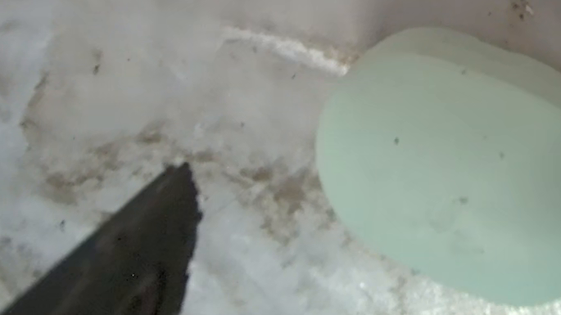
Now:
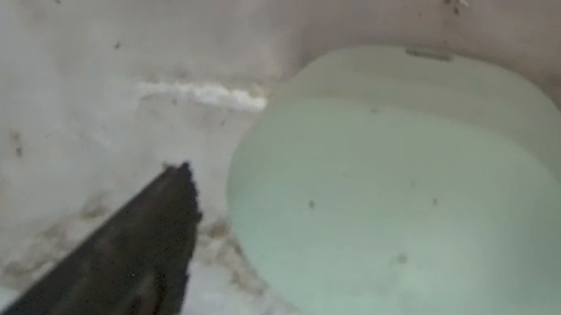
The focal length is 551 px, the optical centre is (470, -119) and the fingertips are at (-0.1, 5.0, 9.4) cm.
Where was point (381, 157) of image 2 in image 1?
[457, 113]
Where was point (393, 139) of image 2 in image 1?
[470, 100]
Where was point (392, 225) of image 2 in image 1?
[458, 172]
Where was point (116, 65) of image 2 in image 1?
[210, 8]
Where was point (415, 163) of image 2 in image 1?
[485, 123]
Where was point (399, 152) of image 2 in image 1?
[473, 112]
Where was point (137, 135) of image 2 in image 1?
[211, 74]
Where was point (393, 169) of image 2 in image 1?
[466, 125]
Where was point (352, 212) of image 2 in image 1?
[423, 155]
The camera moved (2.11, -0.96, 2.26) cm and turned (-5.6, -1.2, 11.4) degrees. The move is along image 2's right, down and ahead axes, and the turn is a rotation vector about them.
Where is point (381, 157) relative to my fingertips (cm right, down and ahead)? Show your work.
Match in image 1: (457, 113)
Lens distortion: small
Corrected for the turn = (457, 113) rotated by (5.6, 1.2, -11.4) degrees = (508, 49)
Disparity in x = 508 − 381 = 127 px
Pixels from centre = 508 − 470 = 38 px
Depth = (focal length × move right − pixels from centre × move ahead) ÷ disparity = (551 × 2.11 − 38 × 2.26) ÷ 127 = (1162.61 − 85.88) ÷ 127 = 1076.73 ÷ 127 = 8.5 cm
Right of the camera ≈ -1.4 cm
Down from the camera ≈ 4.0 cm
From the fingertips = (right, down, depth) − fingertips = (-1.4, 4.0, 8.5) − (-0.1, 5.0, 9.4) = (-1.3, -1.0, -0.9) cm
Between the fingers? maybe
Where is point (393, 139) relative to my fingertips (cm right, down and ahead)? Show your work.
Match in image 1: (470, 100)
Lens distortion: small
Corrected for the turn = (470, 100) rotated by (5.6, 1.2, -11.4) degrees = (518, 35)
Disparity in x = 518 − 393 = 125 px
Pixels from centre = 518 − 470 = 48 px
Depth = (focal length × move right − pixels from centre × move ahead) ÷ disparity = (551 × 2.11 − 48 × 2.26) ÷ 125 = (1162.61 − 108.48) ÷ 125 = 1054.13 ÷ 125 = 8.4 cm
Right of the camera ≈ -1.2 cm
Down from the camera ≈ 3.7 cm
From the fingertips = (right, down, depth) − fingertips = (-1.2, 3.7, 8.4) − (-0.1, 5.0, 9.4) = (-1.1, -1.3, -1.0) cm
Between the fingers? maybe
